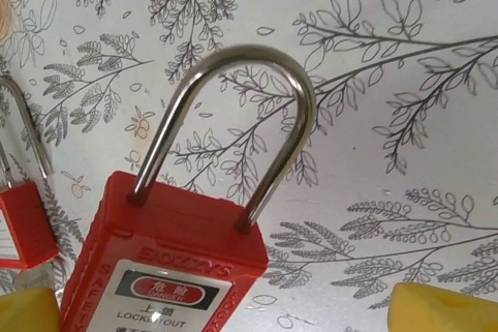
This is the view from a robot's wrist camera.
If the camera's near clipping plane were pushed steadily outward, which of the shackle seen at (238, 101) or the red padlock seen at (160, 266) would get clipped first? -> the red padlock
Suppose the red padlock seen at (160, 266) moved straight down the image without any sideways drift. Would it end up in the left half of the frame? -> yes
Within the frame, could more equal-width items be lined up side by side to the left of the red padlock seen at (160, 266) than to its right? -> no
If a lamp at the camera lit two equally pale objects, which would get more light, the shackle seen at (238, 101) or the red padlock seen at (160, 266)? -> the red padlock
